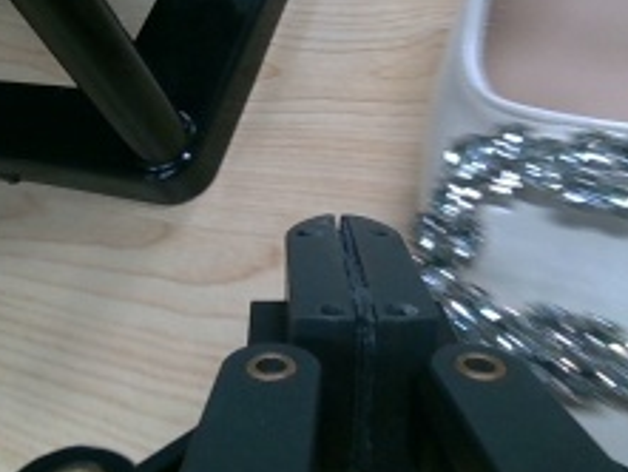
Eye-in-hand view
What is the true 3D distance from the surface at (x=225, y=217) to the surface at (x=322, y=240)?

7.4 centimetres.

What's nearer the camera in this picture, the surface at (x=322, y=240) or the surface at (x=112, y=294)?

The surface at (x=322, y=240).

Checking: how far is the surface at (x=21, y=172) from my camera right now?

18.5 centimetres.

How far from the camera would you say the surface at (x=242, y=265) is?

15.9 centimetres.

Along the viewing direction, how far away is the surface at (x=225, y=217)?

16.7 centimetres.

